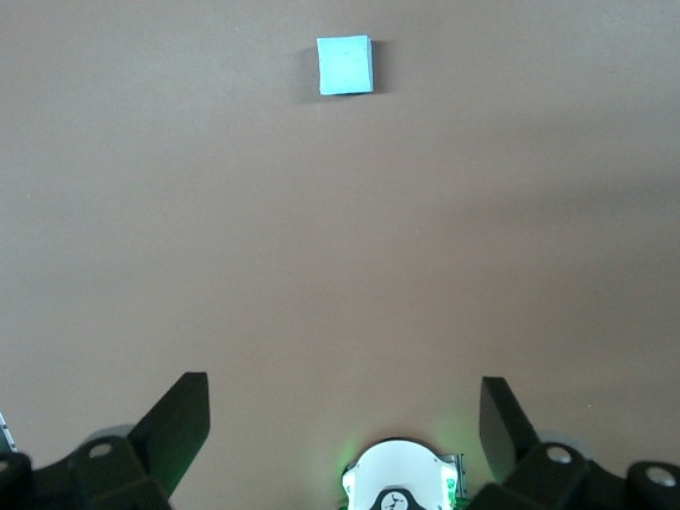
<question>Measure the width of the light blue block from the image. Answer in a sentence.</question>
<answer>I'd estimate 6.3 centimeters.</answer>
